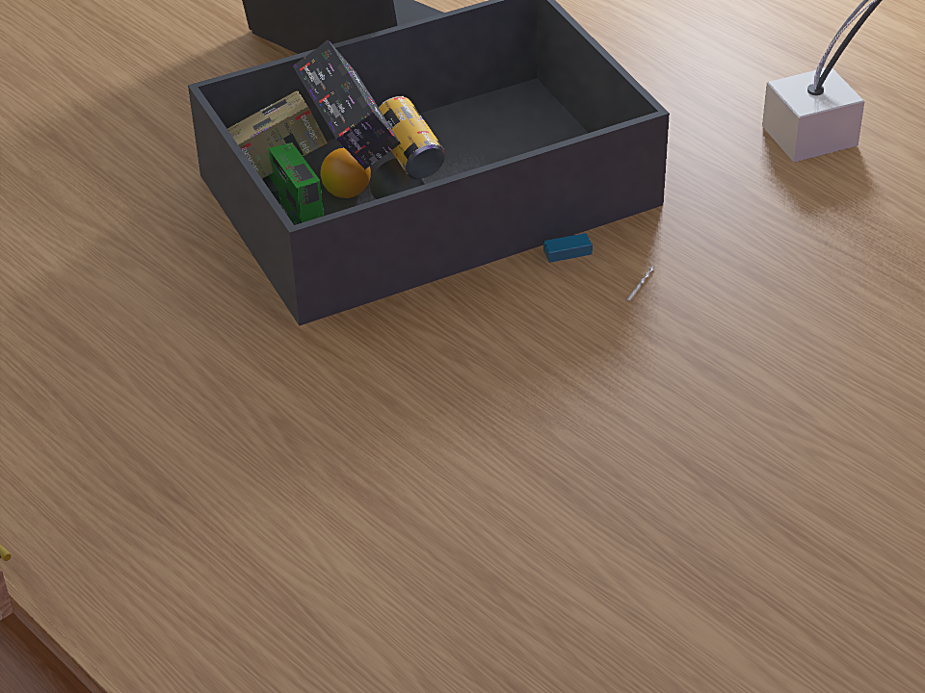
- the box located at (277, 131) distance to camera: 9.3 ft
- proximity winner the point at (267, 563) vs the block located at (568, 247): the point at (267, 563)
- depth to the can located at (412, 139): 9.2 ft
